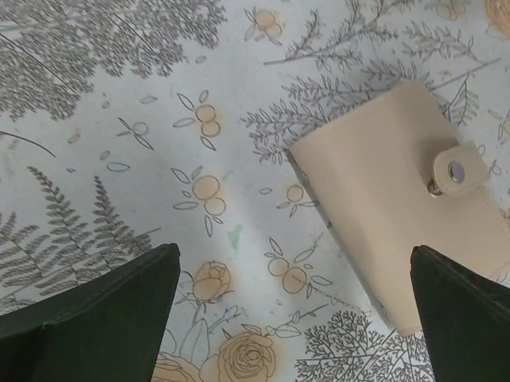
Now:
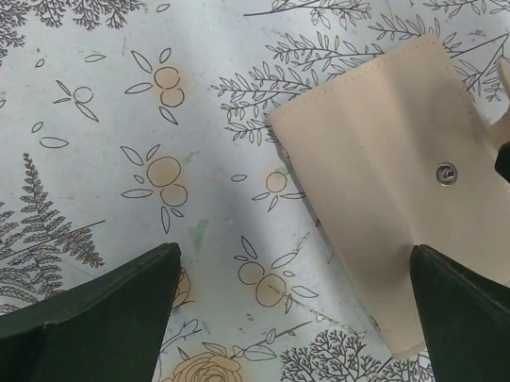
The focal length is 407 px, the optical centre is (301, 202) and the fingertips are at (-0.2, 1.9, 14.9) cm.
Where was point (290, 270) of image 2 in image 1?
[309, 263]
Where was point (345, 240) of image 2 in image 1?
[354, 240]
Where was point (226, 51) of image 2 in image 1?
[251, 91]
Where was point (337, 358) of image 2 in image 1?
[350, 334]
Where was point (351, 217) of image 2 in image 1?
[359, 221]
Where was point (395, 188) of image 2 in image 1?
[395, 198]
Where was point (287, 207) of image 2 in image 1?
[304, 213]
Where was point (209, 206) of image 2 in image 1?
[243, 214]
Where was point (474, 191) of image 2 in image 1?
[459, 200]
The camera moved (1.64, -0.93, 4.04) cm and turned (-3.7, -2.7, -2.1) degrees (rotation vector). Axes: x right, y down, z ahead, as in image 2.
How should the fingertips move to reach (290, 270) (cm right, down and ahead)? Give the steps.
Match in image 1: (309, 263)
Lens distortion: small
With the camera's turn undone = (309, 263) rotated by (3.7, 2.7, 2.1) degrees = (326, 237)
Disparity in x = 326 − 290 = 36 px
Pixels from centre = 326 − 301 = 25 px
Depth = (focal length × move right − pixels from centre × move ahead) ÷ disparity = (407 × 1.64 − 25 × 4.04) ÷ 36 = (667.48 − 101) ÷ 36 = 566.48 ÷ 36 = 15.7 cm
Right of the camera = (x − centre x) × depth ÷ focal length = (290 − 301) × 15.7 ÷ 407 = -0.4 cm
Down from the camera = (y − centre y) × depth ÷ focal length = (270 − 202) × 15.7 ÷ 407 = 2.6 cm
From the fingertips = (right, down, depth) − fingertips = (-0.4, 2.6, 15.7) − (-0.2, 1.9, 14.9) = (-0.2, 0.7, 0.8) cm
If I closed now, would that point be between the fingertips? maybe
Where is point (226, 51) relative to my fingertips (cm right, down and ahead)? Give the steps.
Match in image 1: (251, 91)
Lens distortion: small
With the camera's turn undone = (251, 91) rotated by (3.7, 2.7, 2.1) degrees = (274, 61)
Disparity in x = 274 − 226 = 48 px
Pixels from centre = 274 − 301 = -27 px
Depth = (focal length × move right − pixels from centre × move ahead) ÷ disparity = (407 × 1.64 − (-27) × 4.04) ÷ 48 = (667.48 − (-109.08)) ÷ 48 = 776.56 ÷ 48 = 16.2 cm
Right of the camera = (x − centre x) × depth ÷ focal length = (226 − 301) × 16.2 ÷ 407 = -3.0 cm
Down from the camera = (y − centre y) × depth ÷ focal length = (51 − 202) × 16.2 ÷ 407 = -6.0 cm
From the fingertips = (right, down, depth) − fingertips = (-3.0, -6.0, 16.2) − (-0.2, 1.9, 14.9) = (-2.8, -7.9, 1.3) cm
If I closed now, would that point be between the fingertips? no
